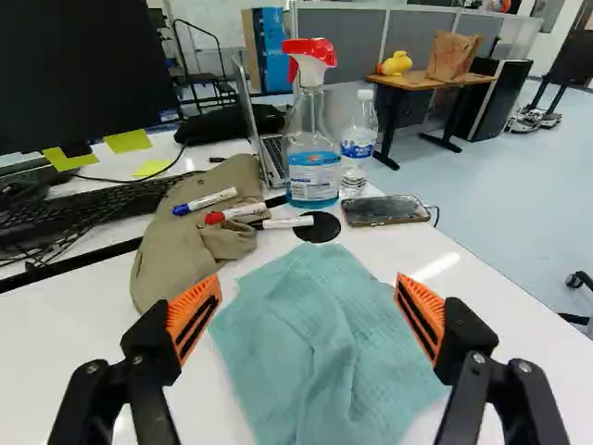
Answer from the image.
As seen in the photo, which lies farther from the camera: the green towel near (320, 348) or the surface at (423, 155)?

The more distant is the surface at (423, 155).

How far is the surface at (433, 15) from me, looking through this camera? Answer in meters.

Around 1.947 m.

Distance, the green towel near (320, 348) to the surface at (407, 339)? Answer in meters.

0.096 m

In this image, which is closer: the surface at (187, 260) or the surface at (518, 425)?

the surface at (518, 425)

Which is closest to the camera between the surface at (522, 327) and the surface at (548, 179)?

I'd say the surface at (522, 327).

